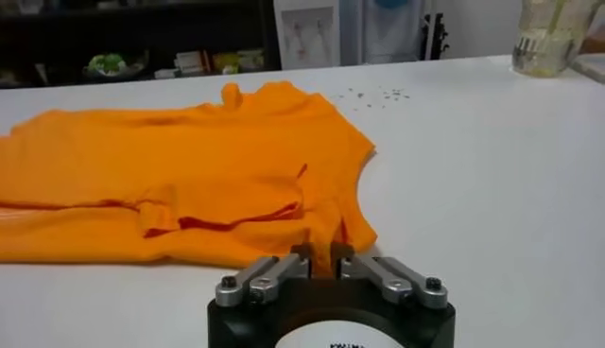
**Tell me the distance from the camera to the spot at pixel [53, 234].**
0.285 m

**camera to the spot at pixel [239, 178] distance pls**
0.316 m

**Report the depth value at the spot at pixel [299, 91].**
0.506 m

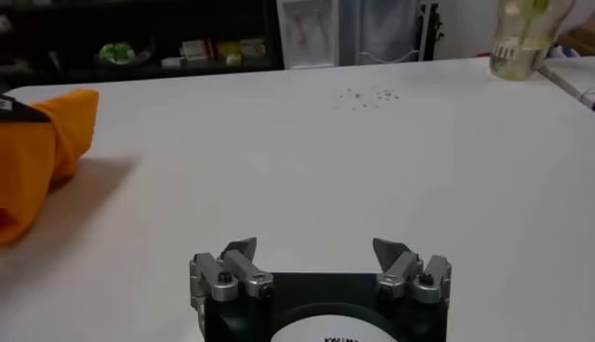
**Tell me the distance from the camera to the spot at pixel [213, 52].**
1.891 m

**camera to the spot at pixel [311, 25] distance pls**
1.513 m

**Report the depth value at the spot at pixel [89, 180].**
0.435 m

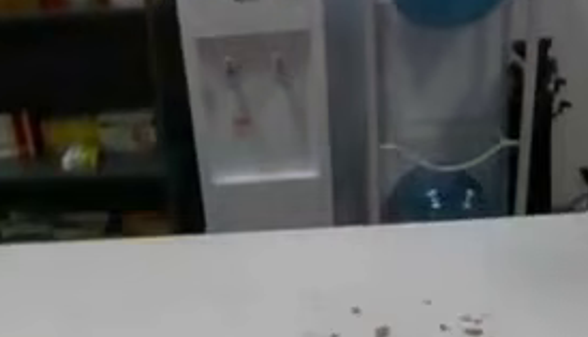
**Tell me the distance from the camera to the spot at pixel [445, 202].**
1.654 m

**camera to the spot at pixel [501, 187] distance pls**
1.689 m

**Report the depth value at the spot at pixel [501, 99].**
1.841 m

